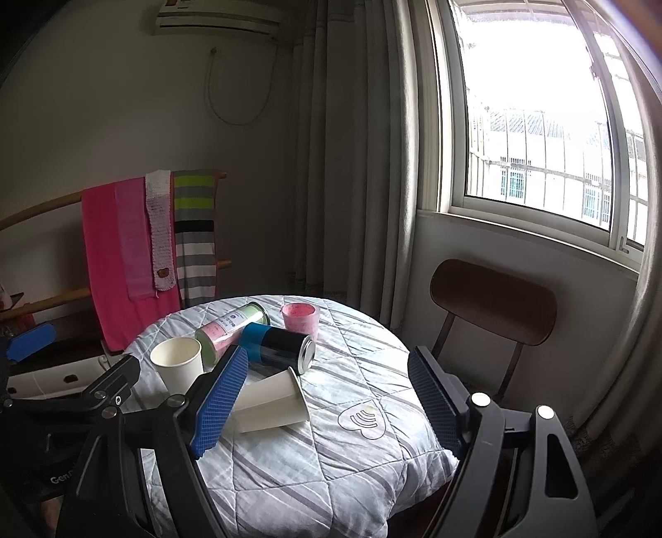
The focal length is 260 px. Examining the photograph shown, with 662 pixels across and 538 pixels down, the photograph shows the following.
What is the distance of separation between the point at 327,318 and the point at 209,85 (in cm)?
157.7

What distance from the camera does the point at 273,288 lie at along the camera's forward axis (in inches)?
67.74

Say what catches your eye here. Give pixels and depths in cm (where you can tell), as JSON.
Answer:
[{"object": "wooden chair", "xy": [492, 302], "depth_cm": 65.7}, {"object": "small pink cup", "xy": [300, 317], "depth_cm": 43.8}, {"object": "tipped paper cup", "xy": [273, 404], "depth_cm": 26.0}, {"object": "bright window", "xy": [538, 137]}]

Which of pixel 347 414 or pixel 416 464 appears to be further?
pixel 347 414

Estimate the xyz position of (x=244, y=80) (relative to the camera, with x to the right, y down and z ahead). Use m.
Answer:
(-0.532, -1.326, 1.210)

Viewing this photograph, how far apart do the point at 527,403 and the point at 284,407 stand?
0.826 m

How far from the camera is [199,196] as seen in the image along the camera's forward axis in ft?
3.539

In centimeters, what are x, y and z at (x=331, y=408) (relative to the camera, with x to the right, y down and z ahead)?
(0.7, 17.0, 32.0)

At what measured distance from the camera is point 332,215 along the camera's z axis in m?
1.225

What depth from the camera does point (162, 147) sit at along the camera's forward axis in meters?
1.085

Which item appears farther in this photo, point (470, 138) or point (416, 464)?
point (470, 138)

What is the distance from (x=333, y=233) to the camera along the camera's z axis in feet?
4.092

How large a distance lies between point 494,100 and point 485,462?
120.2cm

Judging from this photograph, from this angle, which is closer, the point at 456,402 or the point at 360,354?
the point at 456,402

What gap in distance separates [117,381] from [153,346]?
40.2cm

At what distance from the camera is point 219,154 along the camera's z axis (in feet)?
4.291

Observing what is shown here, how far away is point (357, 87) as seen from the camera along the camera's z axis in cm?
85.6

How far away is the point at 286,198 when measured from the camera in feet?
5.358
